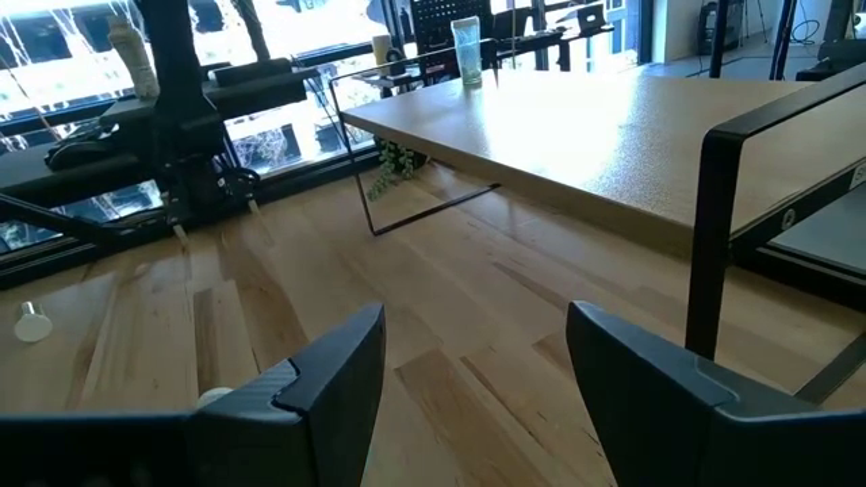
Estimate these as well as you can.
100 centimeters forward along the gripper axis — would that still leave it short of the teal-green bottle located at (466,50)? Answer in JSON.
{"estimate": false}
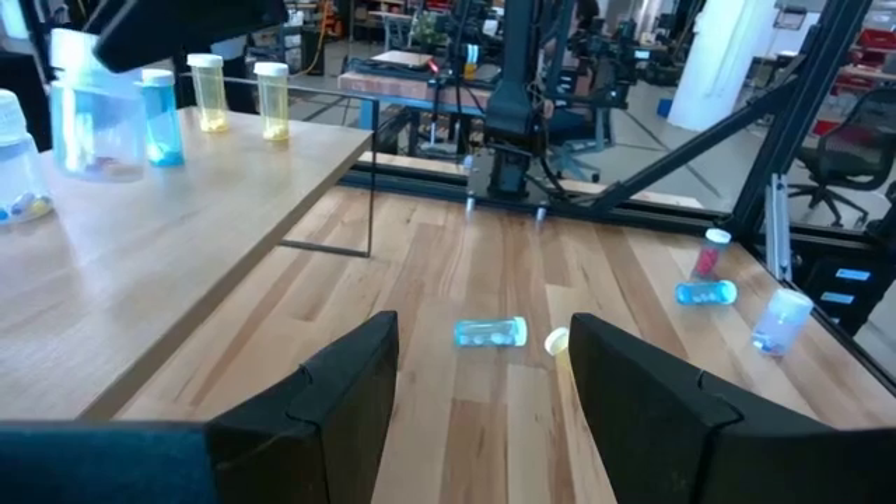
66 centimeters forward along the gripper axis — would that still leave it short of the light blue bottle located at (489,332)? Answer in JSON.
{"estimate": false}
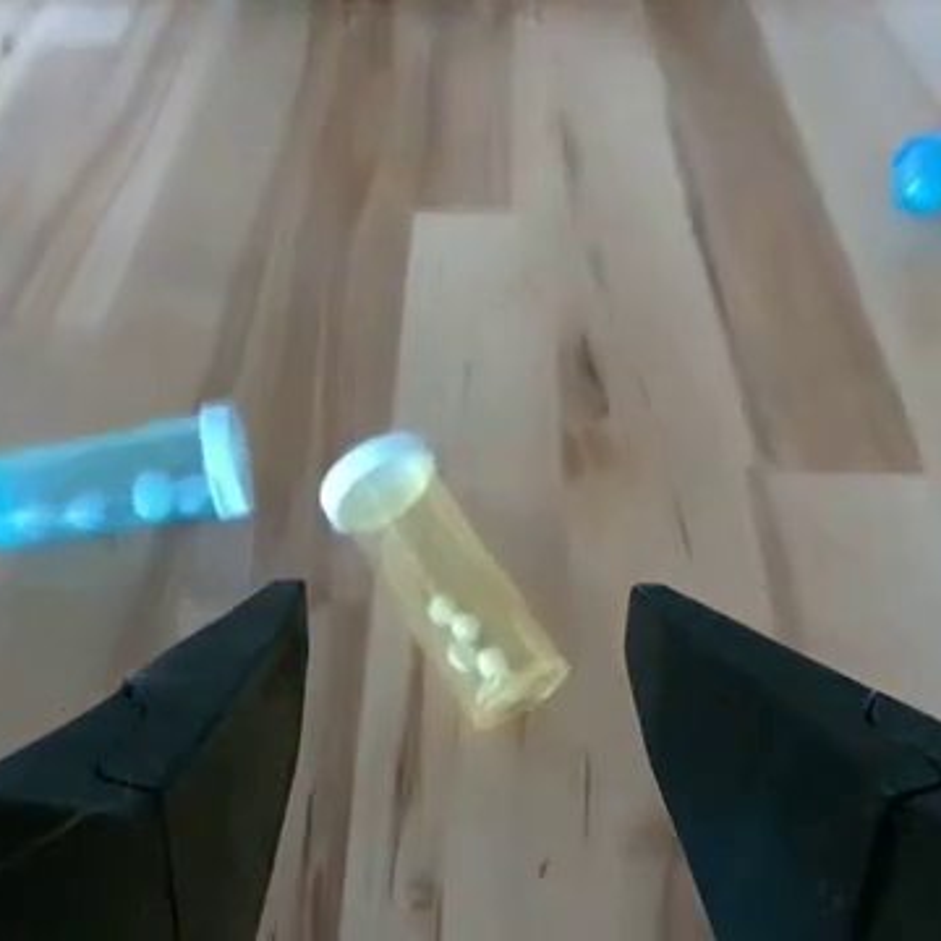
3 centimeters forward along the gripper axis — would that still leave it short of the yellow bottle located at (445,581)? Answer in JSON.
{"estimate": true}
